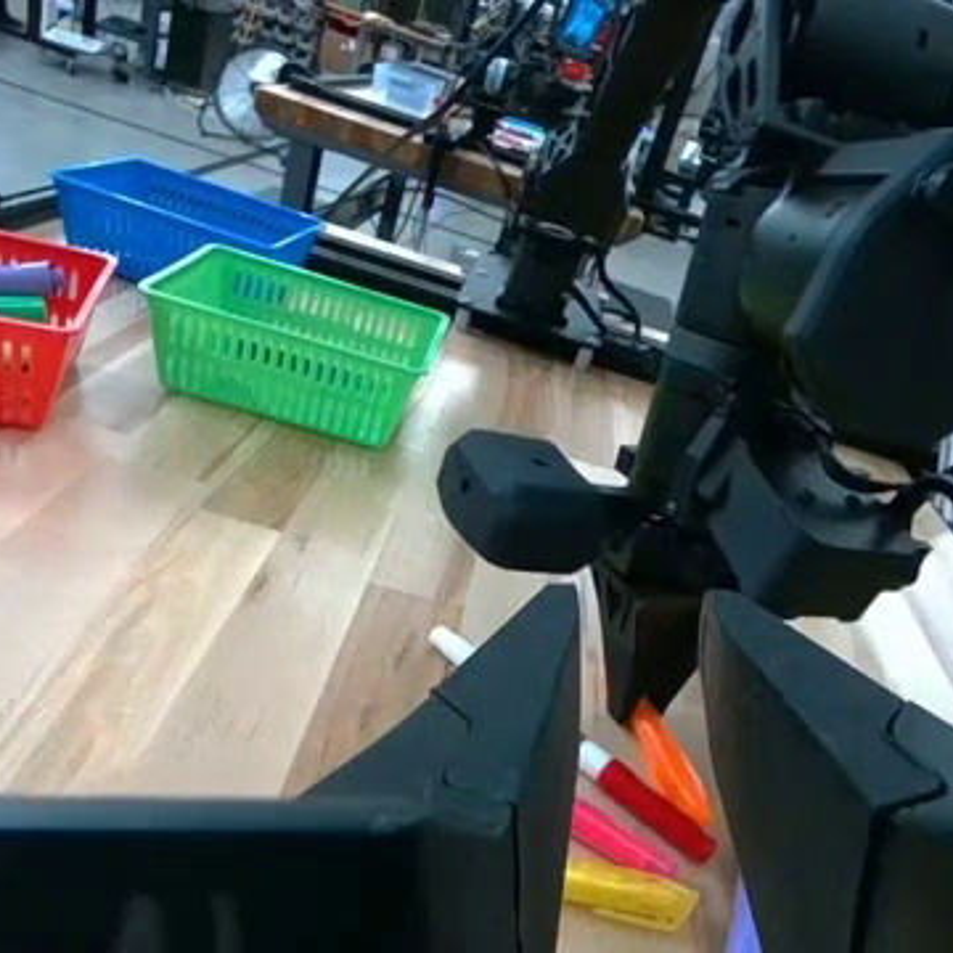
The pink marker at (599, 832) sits two hundred five millimetres from the gripper's fingertips.
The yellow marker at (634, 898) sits one hundred ninety-three millimetres from the gripper's fingertips.
